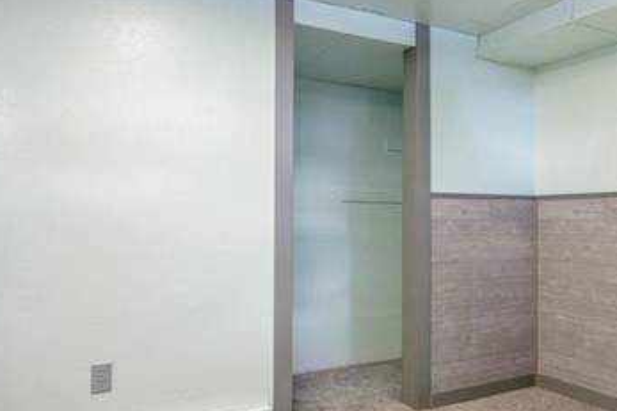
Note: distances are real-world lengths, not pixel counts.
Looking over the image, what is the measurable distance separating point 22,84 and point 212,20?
0.87 metres

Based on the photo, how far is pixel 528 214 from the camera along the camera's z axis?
341 cm

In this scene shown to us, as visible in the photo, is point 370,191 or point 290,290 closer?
point 290,290

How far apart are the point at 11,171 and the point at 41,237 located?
29 cm

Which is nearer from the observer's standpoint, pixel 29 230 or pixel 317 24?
pixel 29 230

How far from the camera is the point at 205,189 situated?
107 inches

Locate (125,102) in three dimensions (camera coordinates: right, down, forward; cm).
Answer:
(-81, -47, 260)

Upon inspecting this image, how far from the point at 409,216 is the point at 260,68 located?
1223 millimetres

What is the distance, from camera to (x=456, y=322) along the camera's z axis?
10.6 ft

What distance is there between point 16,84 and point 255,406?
1.80 meters

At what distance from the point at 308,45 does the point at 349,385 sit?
2273mm

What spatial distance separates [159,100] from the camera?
2.65m

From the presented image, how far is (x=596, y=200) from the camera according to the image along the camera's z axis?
300cm

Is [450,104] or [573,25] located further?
[450,104]

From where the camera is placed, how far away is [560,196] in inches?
128

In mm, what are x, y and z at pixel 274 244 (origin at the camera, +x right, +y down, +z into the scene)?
(-152, 202, 2831)

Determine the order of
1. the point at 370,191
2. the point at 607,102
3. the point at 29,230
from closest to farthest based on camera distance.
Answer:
the point at 29,230 < the point at 607,102 < the point at 370,191

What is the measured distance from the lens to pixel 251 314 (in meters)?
2.79

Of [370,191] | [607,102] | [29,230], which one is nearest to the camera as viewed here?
[29,230]

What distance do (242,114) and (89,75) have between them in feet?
2.23

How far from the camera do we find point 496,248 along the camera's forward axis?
3.33m

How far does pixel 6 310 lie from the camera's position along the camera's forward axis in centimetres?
243

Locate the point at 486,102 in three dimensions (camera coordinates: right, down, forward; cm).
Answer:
(119, -69, 337)
